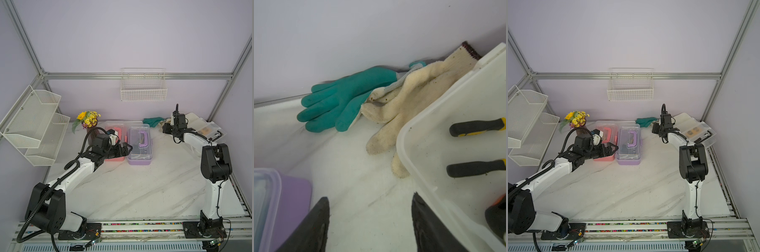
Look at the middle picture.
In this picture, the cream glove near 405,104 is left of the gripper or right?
Should be right.
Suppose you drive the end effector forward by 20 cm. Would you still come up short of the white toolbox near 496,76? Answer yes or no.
no
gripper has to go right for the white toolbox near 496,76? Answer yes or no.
yes
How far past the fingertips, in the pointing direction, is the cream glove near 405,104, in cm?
Estimated 14.7 cm.
